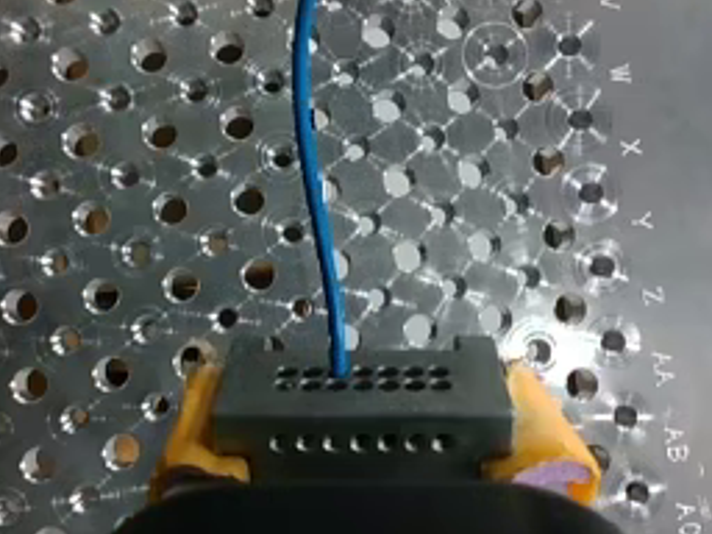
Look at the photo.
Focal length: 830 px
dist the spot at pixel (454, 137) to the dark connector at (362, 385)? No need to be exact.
approximately 12 centimeters
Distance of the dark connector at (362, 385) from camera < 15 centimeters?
yes
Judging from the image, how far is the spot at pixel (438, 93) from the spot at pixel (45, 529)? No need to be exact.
approximately 15 centimeters
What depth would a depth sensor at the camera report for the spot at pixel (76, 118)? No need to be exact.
approximately 21 centimeters
